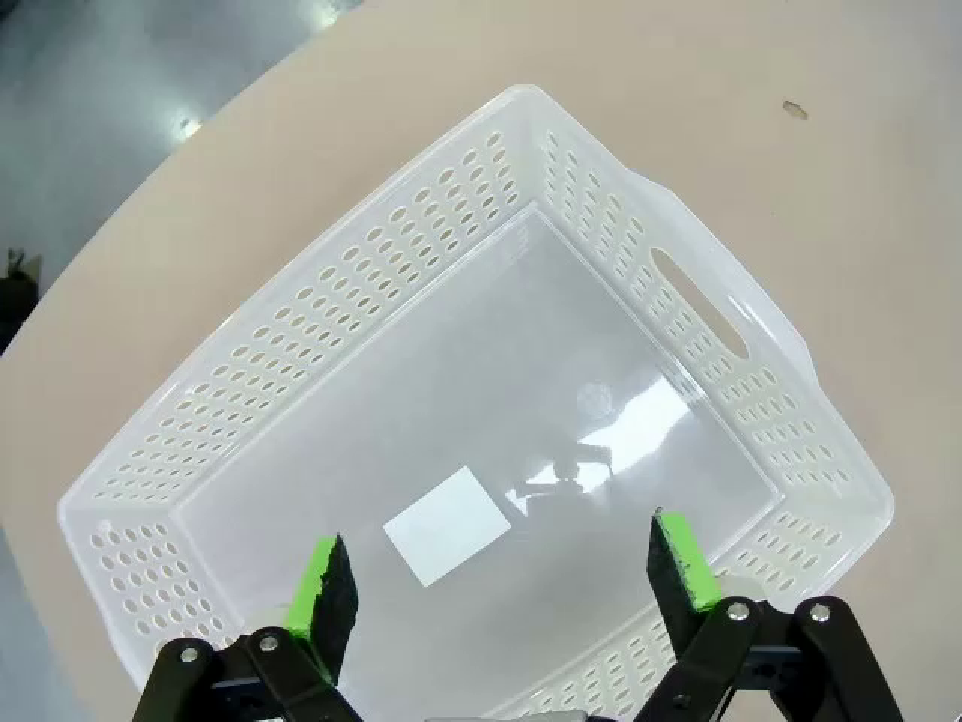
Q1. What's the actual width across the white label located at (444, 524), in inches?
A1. Around 1.4 inches.

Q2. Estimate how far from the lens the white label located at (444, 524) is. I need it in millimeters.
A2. Around 242 millimeters.

